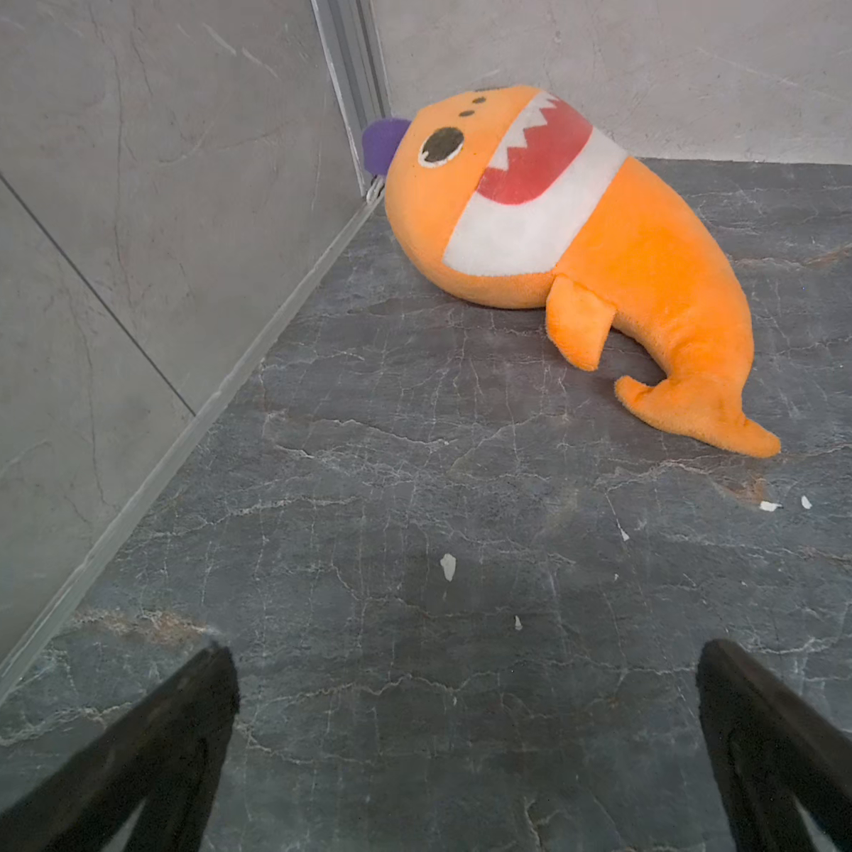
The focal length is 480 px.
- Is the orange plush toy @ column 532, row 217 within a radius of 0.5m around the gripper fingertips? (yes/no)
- Yes
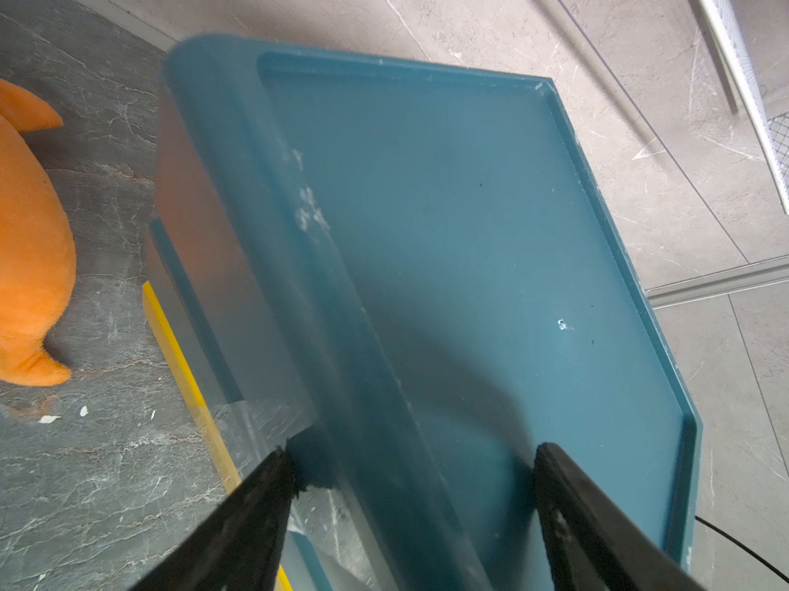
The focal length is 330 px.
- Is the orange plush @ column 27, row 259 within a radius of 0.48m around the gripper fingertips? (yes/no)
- Yes
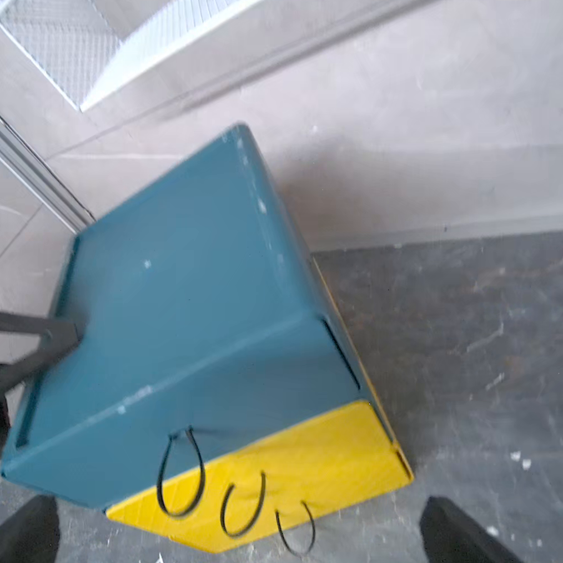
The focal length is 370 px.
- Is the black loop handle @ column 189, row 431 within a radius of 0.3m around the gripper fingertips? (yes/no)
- Yes
